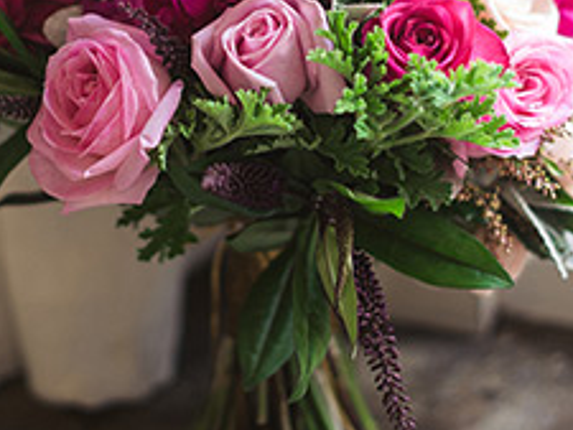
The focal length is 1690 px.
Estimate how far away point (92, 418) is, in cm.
100.1
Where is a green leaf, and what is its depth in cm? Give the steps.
Pixel: (309, 309)
Opposite edges: (299, 398), (311, 220)
Size in pixels = sqrt((311 - 299)^2 + (398 - 220)^2) = 178 px
Physical size: about 8.1 cm
Distance = focal length * physical size / size in pixels = 1690 * 8.1 / 178 = 76.9 cm
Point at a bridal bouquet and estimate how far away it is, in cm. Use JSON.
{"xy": [278, 108], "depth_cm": 71.3}
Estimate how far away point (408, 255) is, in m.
0.753
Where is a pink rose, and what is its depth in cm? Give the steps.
Pixel: (100, 115)
Opposite edges: (82, 209), (118, 24)
Size in pixels = sqrt((118 - 82)^2 + (209 - 24)^2) = 188 px
Physical size: about 8.1 cm
Distance = focal length * physical size / size in pixels = 1690 * 8.1 / 188 = 72.8 cm
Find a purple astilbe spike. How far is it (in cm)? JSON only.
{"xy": [385, 362], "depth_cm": 72.2}
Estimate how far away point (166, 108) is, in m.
0.719
